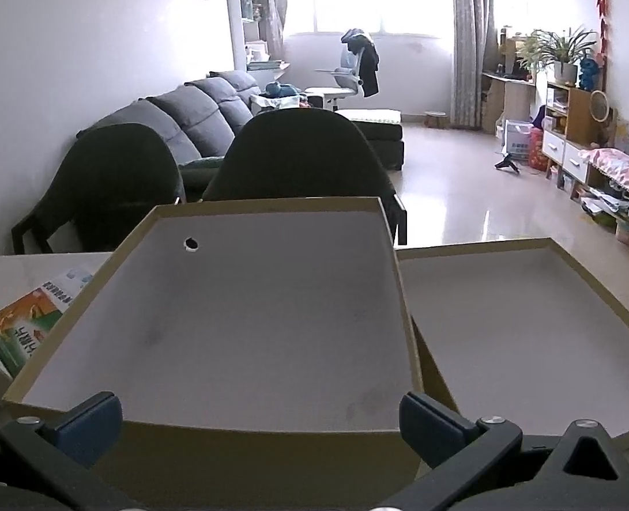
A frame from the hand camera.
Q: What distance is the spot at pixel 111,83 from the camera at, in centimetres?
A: 158.6 centimetres.
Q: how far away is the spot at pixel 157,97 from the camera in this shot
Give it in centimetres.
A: 188.0 centimetres.
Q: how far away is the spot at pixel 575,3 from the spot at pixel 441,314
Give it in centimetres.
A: 349.7 centimetres.
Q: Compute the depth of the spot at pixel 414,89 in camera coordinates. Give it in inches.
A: 180.1 inches.
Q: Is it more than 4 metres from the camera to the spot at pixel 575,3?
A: No.
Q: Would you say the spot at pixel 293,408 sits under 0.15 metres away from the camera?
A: No.
